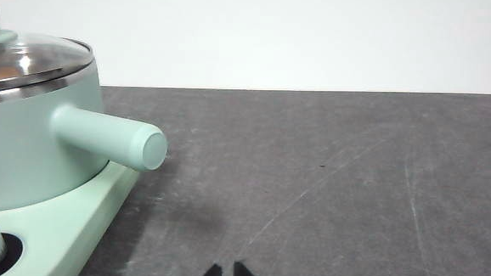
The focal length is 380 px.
To grasp the handle, what opening width is needed? Tell me briefly.

The width of the handle is 0.029 m.

From end to end, how long is the handle? Tell me briefly.

The actual length of the handle is close to 0.089 m.

What's the distance from my viewpoint to the steamer? Tell me briefly.

Relative to the camera, the steamer sits at a depth of 0.268 m.

